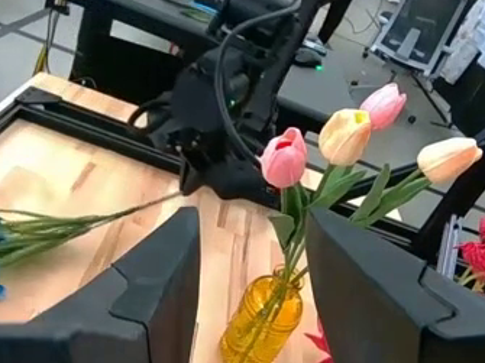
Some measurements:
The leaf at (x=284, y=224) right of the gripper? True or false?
true
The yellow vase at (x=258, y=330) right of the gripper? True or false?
true
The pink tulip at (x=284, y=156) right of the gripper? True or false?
true
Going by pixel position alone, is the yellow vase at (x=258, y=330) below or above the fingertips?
In the photo, the yellow vase at (x=258, y=330) is below the fingertips.
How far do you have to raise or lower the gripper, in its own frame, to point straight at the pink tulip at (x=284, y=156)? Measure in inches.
The up/down move of the end effector in its own frame that lines it up with the pink tulip at (x=284, y=156) is 2.3 in down.
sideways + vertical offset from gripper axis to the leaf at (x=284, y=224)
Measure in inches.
In gripper coordinates, pointing the fingers straight at the leaf at (x=284, y=224) calls for a shift of 1.9 in to the right and 5.6 in down.
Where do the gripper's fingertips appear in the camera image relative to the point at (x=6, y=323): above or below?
In the camera image, the gripper's fingertips are above the point at (x=6, y=323).
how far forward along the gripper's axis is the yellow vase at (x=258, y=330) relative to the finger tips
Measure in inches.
11.7 in along the approach axis.
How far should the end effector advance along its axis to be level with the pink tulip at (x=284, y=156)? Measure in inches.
About 7.6 in, forward only.
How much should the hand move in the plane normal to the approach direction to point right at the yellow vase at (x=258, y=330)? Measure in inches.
Shift 1.4 in to the right and 11.6 in down.
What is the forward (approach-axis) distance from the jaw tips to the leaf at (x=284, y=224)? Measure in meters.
About 0.252 m, forward only.
